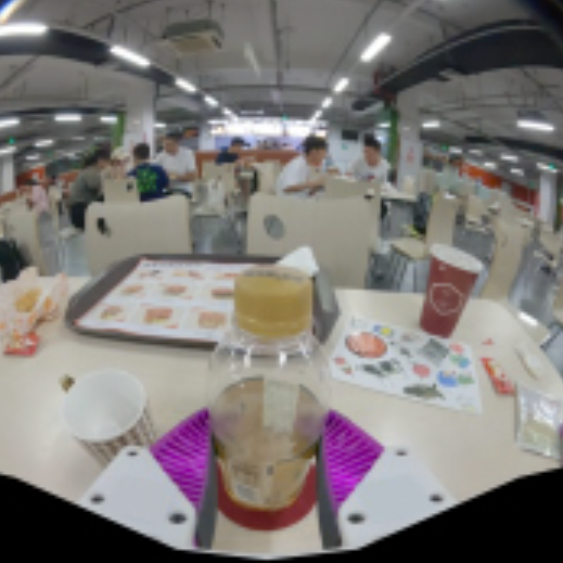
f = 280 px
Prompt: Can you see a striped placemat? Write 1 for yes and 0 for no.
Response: 0

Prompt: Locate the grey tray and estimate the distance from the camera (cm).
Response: 170,297, 43.5 cm

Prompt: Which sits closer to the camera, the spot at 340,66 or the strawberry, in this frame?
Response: no strawberry in view

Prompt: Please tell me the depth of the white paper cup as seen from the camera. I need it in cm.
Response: roughly 20.7 cm

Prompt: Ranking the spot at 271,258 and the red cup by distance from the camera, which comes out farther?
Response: the spot at 271,258

